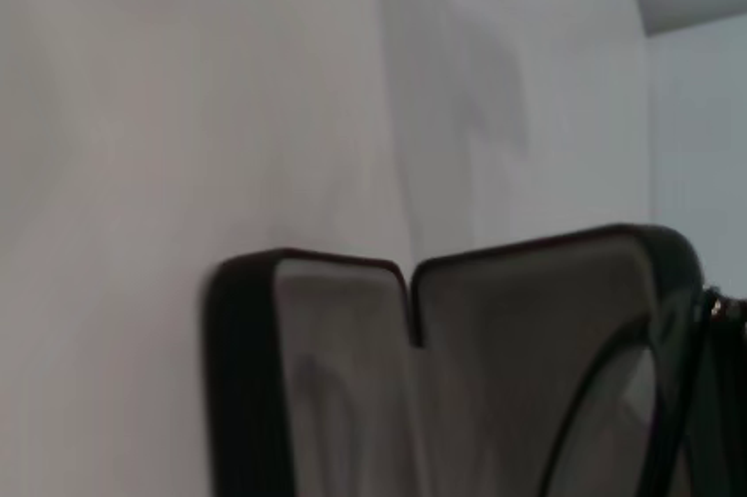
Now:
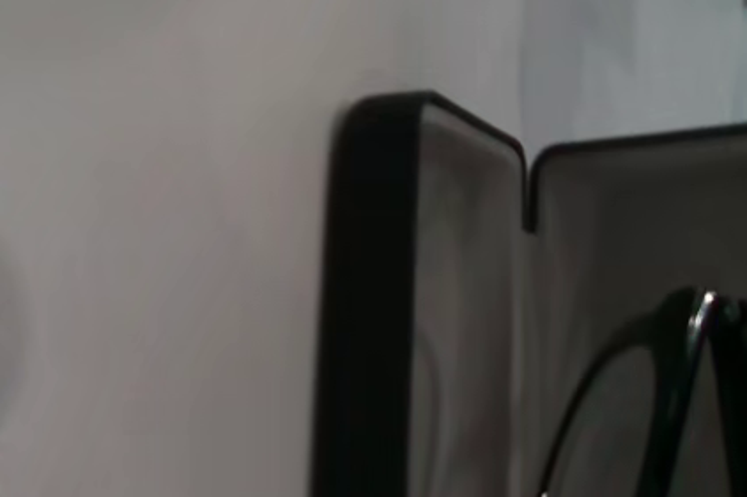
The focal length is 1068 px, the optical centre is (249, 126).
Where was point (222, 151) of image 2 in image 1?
[75, 357]
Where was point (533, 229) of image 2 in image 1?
[421, 342]
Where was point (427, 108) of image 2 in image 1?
[282, 265]
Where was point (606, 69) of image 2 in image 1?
[498, 148]
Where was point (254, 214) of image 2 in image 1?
[119, 406]
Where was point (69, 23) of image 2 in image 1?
out of view
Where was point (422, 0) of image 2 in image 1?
[279, 147]
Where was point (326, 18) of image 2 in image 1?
[175, 197]
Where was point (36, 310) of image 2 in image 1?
out of view
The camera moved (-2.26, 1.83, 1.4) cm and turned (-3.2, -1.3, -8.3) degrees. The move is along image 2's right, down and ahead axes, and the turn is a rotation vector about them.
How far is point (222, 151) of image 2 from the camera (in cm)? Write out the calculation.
In image 1: (75, 357)
Lens distortion: small
With the camera's turn undone = (75, 357) rotated by (3.2, 1.3, 8.3) degrees = (75, 269)
Shift in x = 75 - 222 = -147 px
Pixels from centre = 75 - 249 = -174 px
Depth = (focal length × move right - pixels from centre × move ahead) / shift = (1068 × (-2.26) - (-174) × 1.4) / (-147) = (-2413.68 - (-243.6)) / (-147) = -2170.08 / (-147) = 14.8 cm
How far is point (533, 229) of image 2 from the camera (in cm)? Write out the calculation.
In image 1: (421, 342)
Lens distortion: small
With the camera's turn undone = (421, 342) rotated by (3.2, 1.3, 8.3) degrees = (415, 305)
Shift in x = 415 - 533 = -118 px
Pixels from centre = 415 - 249 = 166 px
Depth = (focal length × move right - pixels from centre × move ahead) / shift = (1068 × (-2.26) - 166 × 1.4) / (-118) = (-2413.68 - 232.4) / (-118) = -2646.08 / (-118) = 22.4 cm
